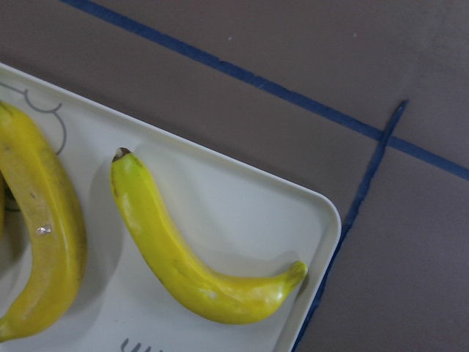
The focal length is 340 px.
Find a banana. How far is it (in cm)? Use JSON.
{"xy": [37, 177], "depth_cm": 25.6}
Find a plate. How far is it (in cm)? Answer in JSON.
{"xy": [250, 221], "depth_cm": 30.5}
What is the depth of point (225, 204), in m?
0.30
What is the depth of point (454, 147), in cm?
32.1
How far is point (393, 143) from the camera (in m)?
0.32
